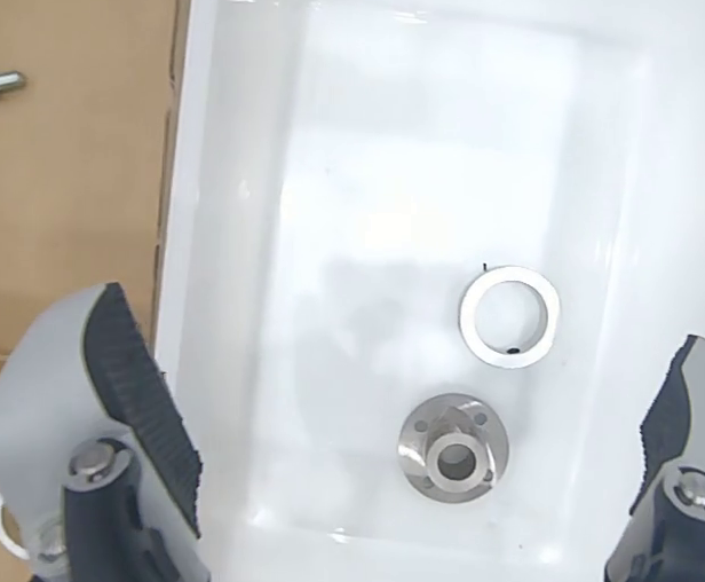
(1) I want to know how far the point at (275, 242) is from the metal flanged hub at (453, 453). Report lengths in centimeters. Just the number.
Solution: 13.6
(2) If you stretched a string from the point at (216, 490) straight to the point at (362, 344), how long would it be (centimeters)? Just the number.
Solution: 10.3
(3) Distance, the point at (62, 520) to the point at (514, 285) (centimeters)? Just the number.
Solution: 23.0
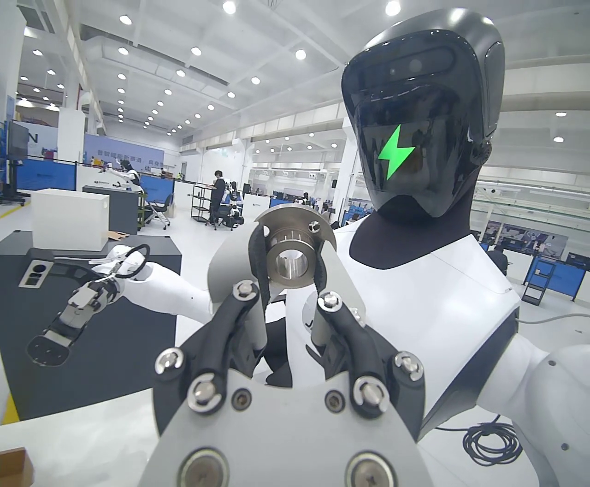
(4) I want to know how far the point at (451, 301) is from the point at (271, 115). Report lengths in centimeters. Just the number.
Solution: 866.6
(5) If you stretched a string from the point at (322, 144) straight to the point at (94, 105), how long would it be (centimeters)? Just the number.
Solution: 707.4
(6) Distance, the point at (196, 152) to the point at (277, 67) (centimeters)? Just the number.
Solution: 391.1
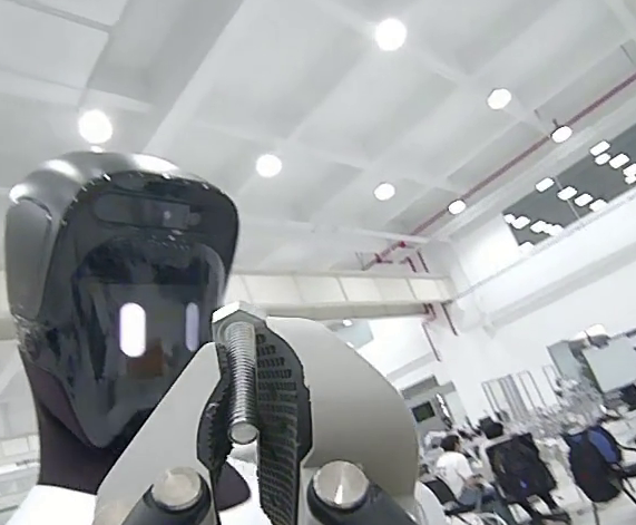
(7) I want to know how far the point at (156, 16) is from the point at (624, 314). Report lengths in centimeters. Just the number.
Solution: 514.8
(8) If you stretched a string from the point at (271, 181) straight to the point at (110, 5), how long would it be (centimeters)? Just the number.
Solution: 218.5
(9) Distance, the point at (105, 114) to the point at (565, 176) (centimeters)? Just the number.
Solution: 508.2
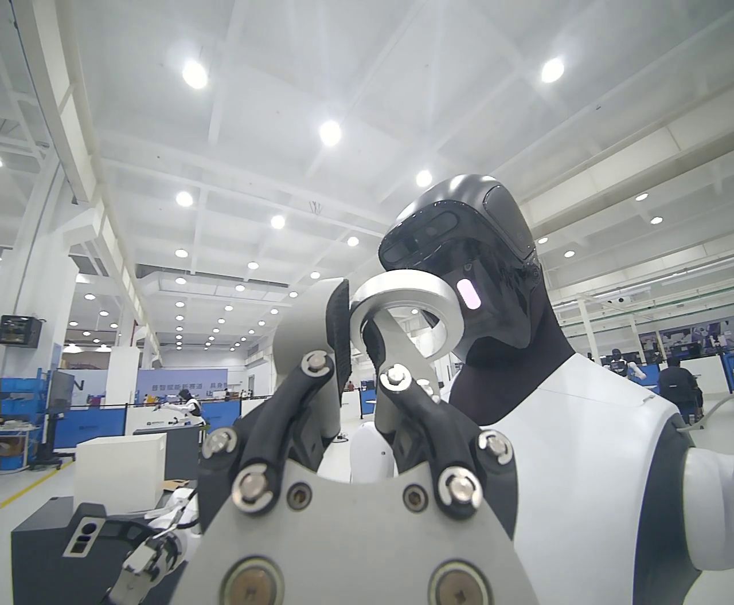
(10) I want to know how far the point at (640, 243) is from the point at (278, 28). Report lengths in centimeters. Just the number.
Solution: 702.1
(11) If you stretched a string from the point at (292, 13) straight to the point at (593, 69), how long would it be (centimeters)? Just the number.
Solution: 326.4
(12) Distance, the point at (396, 413) to the point at (334, 223) (centimeters)? Just the number.
Solution: 555.0
